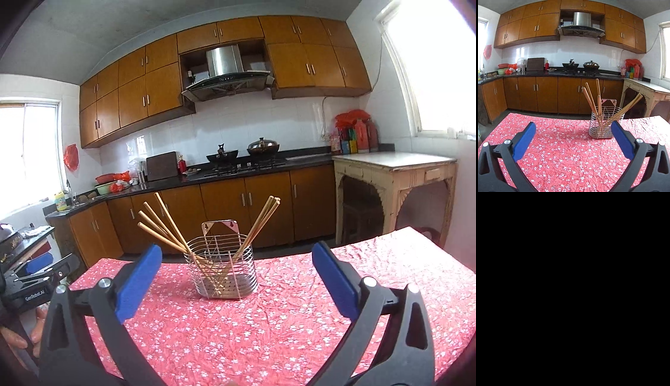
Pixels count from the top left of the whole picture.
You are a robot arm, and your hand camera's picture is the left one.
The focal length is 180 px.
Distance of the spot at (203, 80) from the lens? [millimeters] roughly 1394 millimeters
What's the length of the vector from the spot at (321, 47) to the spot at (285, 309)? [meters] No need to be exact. roughly 2.15 meters
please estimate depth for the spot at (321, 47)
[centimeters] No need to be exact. roughly 128 centimeters
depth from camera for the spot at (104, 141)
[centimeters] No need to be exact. roughly 186 centimeters
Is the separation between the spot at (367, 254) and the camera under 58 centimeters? yes
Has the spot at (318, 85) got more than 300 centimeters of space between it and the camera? no
